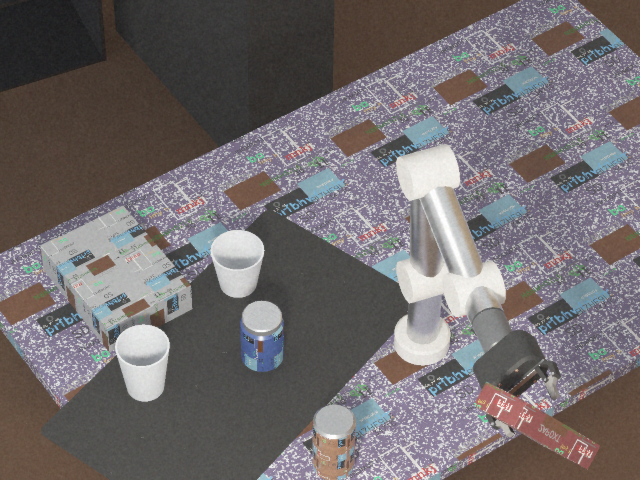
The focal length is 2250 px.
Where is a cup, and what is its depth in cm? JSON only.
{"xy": [143, 360], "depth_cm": 364.5}
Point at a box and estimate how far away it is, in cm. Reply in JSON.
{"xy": [536, 425], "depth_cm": 317.6}
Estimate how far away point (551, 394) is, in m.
3.243
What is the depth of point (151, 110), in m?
5.173
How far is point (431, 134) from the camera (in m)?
4.019
